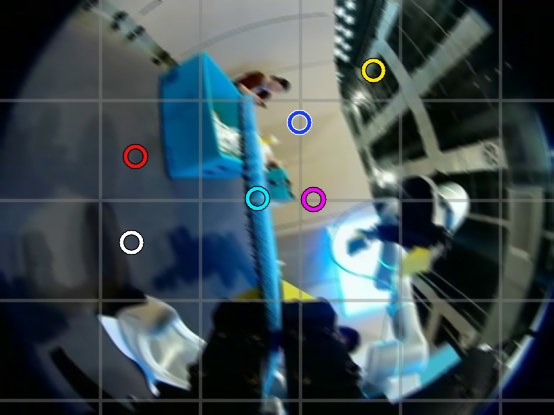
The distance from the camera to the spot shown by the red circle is 0.26 m.
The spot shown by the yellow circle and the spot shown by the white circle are 5.98 m apart.
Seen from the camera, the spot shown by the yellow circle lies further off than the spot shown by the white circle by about 3.22 m.
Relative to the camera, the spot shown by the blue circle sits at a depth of 2.47 m.
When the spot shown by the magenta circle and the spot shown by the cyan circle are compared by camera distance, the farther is the spot shown by the magenta circle.
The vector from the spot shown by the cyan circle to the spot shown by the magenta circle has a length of 2.34 m.
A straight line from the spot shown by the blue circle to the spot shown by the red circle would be 2.60 m long.
